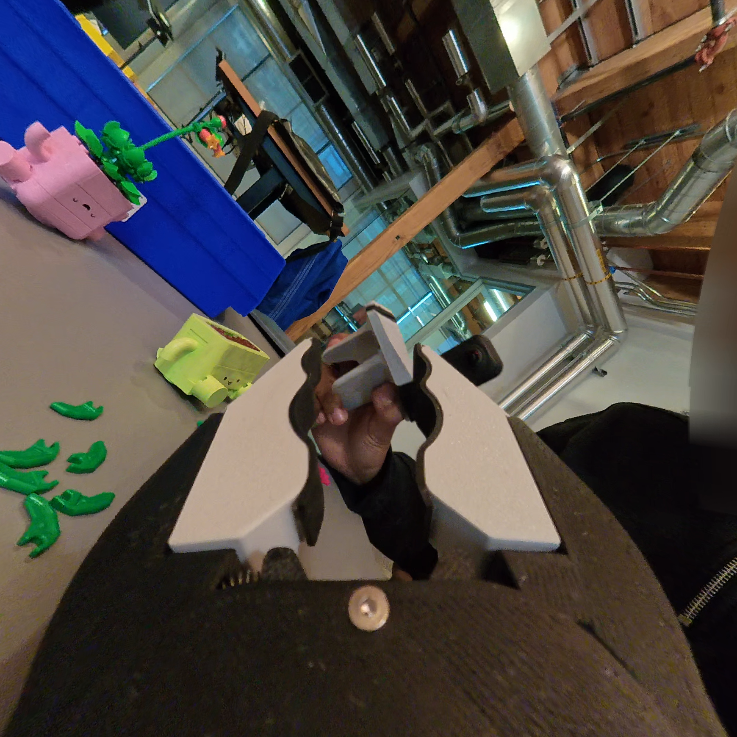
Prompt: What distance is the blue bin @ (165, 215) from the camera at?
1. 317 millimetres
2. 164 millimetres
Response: 1. 317 millimetres

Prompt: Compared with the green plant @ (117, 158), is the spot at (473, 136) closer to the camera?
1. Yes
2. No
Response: 2. No

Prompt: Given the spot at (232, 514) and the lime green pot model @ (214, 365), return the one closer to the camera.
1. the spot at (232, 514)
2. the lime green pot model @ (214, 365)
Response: 1. the spot at (232, 514)

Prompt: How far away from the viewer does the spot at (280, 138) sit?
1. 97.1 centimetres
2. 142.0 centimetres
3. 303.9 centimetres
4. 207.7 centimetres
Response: 2. 142.0 centimetres

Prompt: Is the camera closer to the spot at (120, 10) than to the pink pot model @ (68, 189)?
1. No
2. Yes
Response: 1. No

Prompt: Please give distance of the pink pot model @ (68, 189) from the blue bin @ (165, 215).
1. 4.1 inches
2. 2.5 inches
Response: 1. 4.1 inches

